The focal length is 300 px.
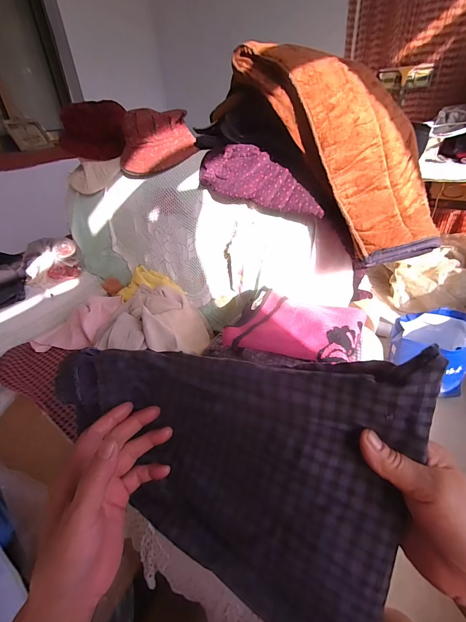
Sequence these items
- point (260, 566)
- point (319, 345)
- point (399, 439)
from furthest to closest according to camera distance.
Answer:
point (319, 345) > point (260, 566) > point (399, 439)

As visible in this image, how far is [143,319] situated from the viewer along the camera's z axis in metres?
0.841

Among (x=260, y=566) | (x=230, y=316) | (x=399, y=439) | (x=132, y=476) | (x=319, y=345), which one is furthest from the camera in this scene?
(x=230, y=316)

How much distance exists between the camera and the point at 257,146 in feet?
2.480

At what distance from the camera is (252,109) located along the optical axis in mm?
744

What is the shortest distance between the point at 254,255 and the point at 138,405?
0.562m

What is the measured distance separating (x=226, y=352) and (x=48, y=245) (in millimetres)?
872

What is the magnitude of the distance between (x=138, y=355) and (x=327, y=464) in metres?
0.190

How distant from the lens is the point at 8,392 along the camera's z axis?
0.770 metres

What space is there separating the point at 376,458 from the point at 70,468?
24.7 centimetres

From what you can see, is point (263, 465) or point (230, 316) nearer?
point (263, 465)

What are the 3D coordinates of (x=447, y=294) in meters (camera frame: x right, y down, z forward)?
(1.244, -0.095, 1.725)

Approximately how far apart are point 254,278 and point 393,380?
0.630 m

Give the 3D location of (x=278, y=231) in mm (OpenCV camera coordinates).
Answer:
(114, -199, 753)

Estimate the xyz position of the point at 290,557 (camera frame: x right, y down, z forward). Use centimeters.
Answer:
(4.8, 20.2, 24.3)

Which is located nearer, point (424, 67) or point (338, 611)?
point (338, 611)

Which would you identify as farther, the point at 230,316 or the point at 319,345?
the point at 230,316

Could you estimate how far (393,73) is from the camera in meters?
1.917

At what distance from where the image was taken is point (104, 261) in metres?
1.131

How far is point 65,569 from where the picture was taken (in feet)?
0.690

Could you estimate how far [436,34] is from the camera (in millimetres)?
1788

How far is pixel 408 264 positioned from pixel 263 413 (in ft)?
6.743

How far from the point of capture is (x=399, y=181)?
22.76 inches
